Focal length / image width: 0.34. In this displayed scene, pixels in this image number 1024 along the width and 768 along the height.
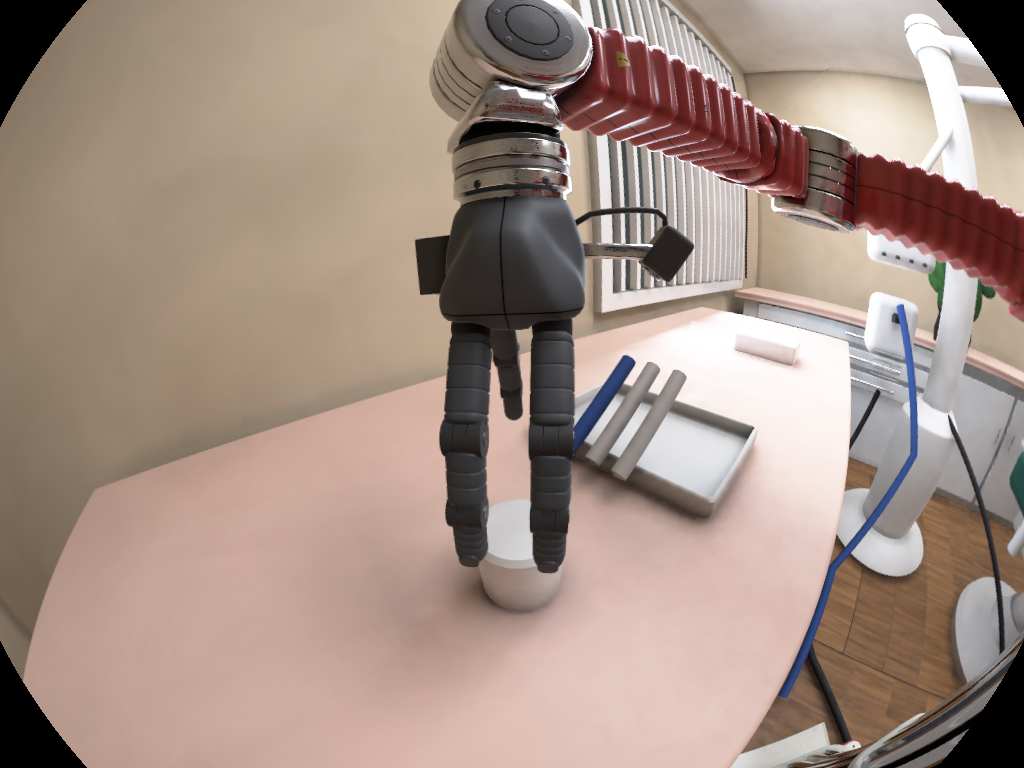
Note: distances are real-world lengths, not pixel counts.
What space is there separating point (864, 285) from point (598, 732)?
325.5 cm

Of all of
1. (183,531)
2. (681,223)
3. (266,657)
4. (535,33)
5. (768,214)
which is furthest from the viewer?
(768,214)

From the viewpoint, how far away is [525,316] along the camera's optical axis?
0.454 feet

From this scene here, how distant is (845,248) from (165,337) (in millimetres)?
3694

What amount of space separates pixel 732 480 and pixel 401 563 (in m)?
0.401

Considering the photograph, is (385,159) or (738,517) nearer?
(738,517)

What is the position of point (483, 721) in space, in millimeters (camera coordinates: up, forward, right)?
(-236, 158, -20)

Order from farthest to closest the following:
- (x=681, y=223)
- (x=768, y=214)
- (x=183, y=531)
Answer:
1. (x=768, y=214)
2. (x=681, y=223)
3. (x=183, y=531)

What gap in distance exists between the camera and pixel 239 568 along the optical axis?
0.264 metres

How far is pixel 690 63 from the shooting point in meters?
1.113

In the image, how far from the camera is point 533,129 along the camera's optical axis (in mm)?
125

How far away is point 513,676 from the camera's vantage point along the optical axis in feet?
0.637

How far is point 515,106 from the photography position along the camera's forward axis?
11.4cm

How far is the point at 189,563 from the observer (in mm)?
248

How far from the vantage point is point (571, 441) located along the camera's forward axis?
131mm

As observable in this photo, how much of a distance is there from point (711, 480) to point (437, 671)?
0.375m

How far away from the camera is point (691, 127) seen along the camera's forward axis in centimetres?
14.9

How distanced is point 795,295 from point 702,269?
1.218m

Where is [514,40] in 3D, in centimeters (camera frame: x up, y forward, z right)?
(14.7, 9.5, 0.1)

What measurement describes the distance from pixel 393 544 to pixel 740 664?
0.352 metres

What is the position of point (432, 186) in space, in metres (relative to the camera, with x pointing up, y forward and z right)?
(0.468, 0.712, -0.188)

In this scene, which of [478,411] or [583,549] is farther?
[583,549]

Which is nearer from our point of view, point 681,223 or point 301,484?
point 301,484
